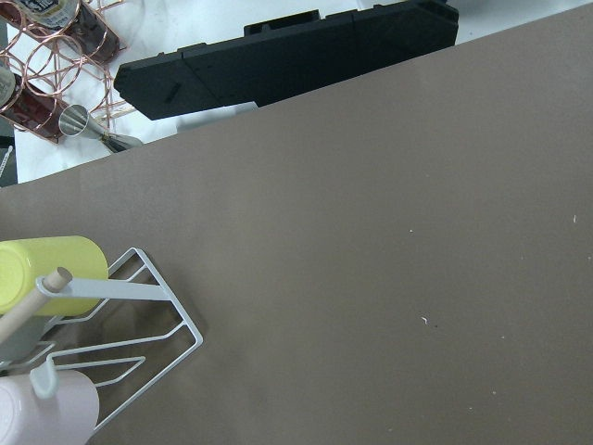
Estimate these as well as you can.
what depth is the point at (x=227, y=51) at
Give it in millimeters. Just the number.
496

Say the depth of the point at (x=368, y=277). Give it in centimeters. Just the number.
46.3

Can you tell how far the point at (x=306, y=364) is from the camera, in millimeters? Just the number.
454

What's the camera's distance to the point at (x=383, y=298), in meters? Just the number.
0.455

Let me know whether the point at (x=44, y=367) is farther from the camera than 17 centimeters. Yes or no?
Yes

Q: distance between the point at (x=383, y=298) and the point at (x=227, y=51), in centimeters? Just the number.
32.8

